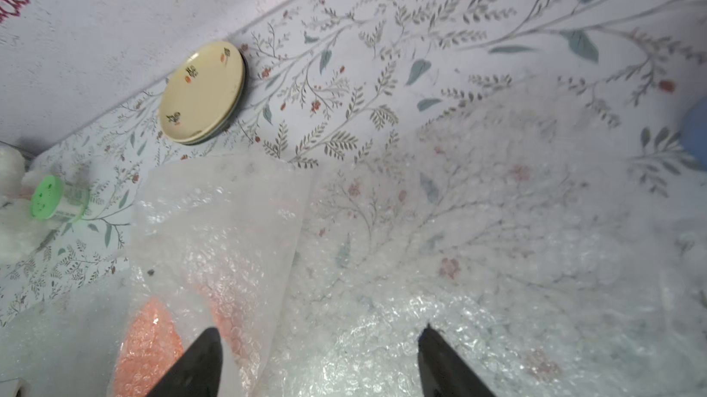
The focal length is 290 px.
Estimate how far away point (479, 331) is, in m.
0.208
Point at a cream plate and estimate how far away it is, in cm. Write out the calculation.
Pixel: (201, 92)
Endpoints: (164, 133), (243, 55)
Apparent span = √((243 − 164)² + (133 − 55)²) = 111 px
True span ≈ 15.2 cm
Depth = focal length × true span / apparent span = 290 × 15.2 / 111 = 39.7 cm
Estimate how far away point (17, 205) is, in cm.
47.6
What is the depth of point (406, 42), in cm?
31.4
